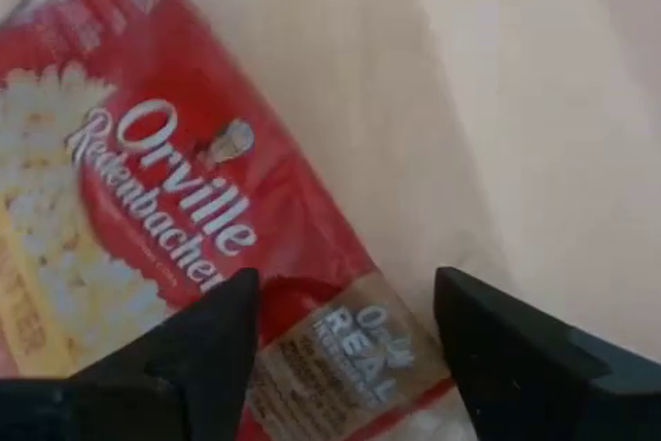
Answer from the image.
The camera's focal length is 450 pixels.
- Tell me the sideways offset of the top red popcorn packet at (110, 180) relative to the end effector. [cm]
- left by 6.5 cm
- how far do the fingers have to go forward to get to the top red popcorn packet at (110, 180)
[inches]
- 1.0 in
